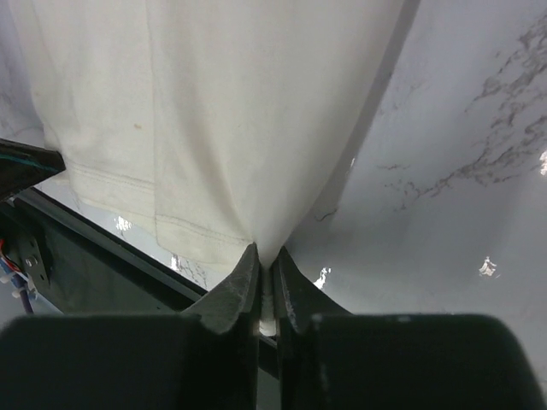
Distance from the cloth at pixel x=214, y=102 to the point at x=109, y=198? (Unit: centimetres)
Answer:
10.8 centimetres
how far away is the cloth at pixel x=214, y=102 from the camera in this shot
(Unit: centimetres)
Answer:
13.5 centimetres
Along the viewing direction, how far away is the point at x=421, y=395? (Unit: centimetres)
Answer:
2.9 centimetres
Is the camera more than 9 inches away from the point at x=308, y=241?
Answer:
no
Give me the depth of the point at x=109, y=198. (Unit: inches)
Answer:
8.0 inches
